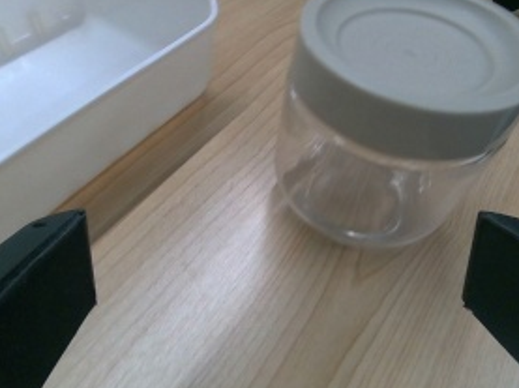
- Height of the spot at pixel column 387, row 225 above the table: 20 millimeters.
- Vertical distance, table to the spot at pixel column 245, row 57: 0 millimeters.
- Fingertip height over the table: 64 millimeters.
